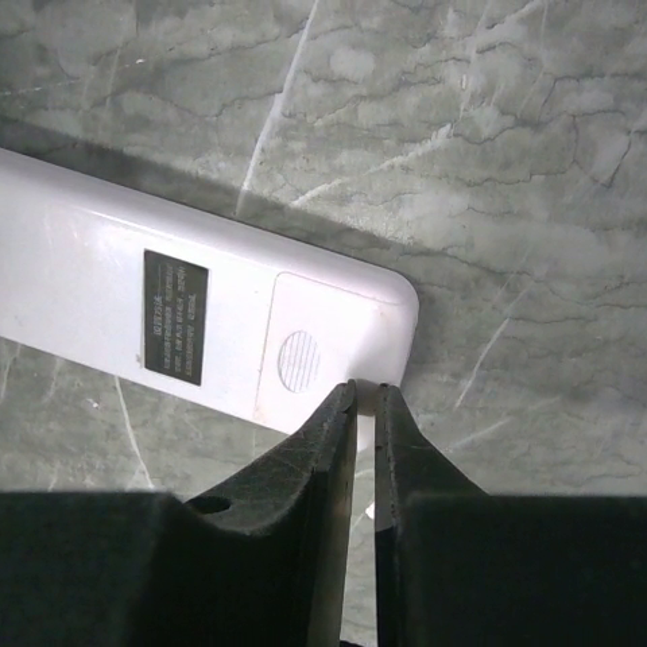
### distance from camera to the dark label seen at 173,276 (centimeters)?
Around 15 centimeters

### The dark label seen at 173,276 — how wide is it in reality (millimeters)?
Around 16 millimeters

